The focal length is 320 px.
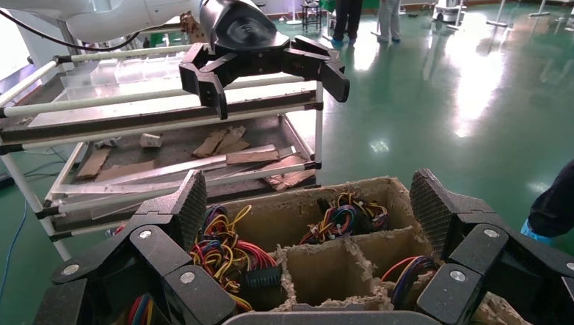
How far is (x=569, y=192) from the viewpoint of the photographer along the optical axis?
1395mm

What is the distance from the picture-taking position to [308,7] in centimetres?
585.1

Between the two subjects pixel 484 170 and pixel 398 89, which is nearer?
pixel 484 170

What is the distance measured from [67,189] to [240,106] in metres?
0.748

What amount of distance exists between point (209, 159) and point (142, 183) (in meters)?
0.295

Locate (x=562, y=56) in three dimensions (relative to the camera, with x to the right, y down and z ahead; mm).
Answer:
(3528, -1355, 4067)

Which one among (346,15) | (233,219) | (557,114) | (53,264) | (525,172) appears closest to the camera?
(233,219)

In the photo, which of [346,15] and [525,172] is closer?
[525,172]

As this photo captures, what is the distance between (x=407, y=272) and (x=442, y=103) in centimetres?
308.2

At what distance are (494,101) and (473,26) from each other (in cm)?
345.9

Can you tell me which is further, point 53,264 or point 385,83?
point 385,83

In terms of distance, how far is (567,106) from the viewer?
113.13 inches

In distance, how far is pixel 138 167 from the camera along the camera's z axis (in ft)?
4.620

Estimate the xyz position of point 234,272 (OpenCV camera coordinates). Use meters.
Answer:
(-0.060, 0.126, 0.367)

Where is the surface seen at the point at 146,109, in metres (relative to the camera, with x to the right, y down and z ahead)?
(-0.483, -0.182, 1.093)

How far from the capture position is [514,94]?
315.1 cm

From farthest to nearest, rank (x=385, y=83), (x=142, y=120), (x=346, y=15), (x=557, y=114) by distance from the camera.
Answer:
(x=346, y=15), (x=385, y=83), (x=557, y=114), (x=142, y=120)

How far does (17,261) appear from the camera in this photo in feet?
5.129

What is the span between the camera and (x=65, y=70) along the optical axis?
56.44 inches

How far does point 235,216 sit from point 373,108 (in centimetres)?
272.9

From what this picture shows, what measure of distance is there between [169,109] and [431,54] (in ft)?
13.950

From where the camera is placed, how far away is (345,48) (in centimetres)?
477.1

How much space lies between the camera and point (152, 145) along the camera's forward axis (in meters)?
1.581
